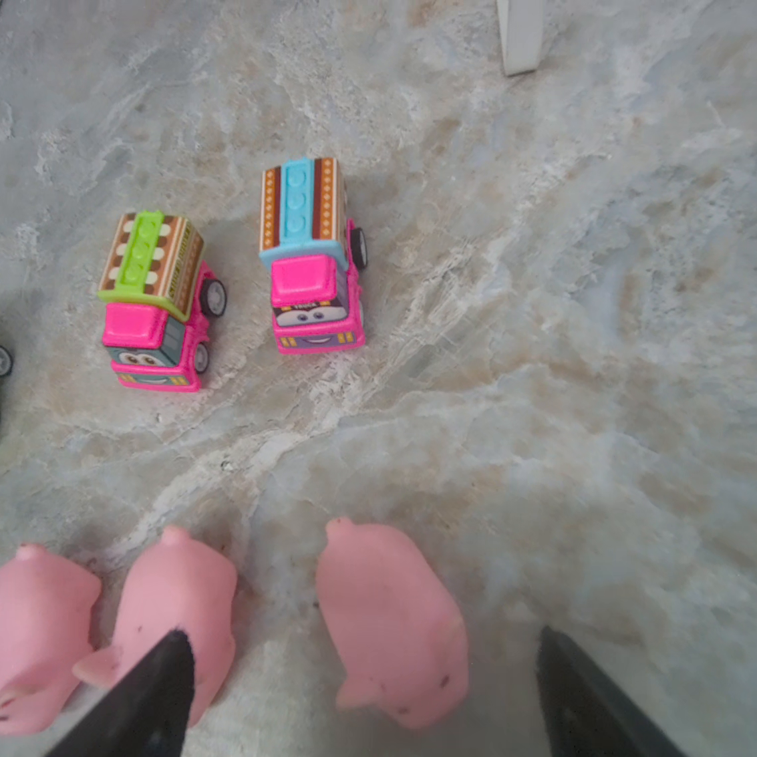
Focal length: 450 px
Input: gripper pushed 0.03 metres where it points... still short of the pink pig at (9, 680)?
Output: nope
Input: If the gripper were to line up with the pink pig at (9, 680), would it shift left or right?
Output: left
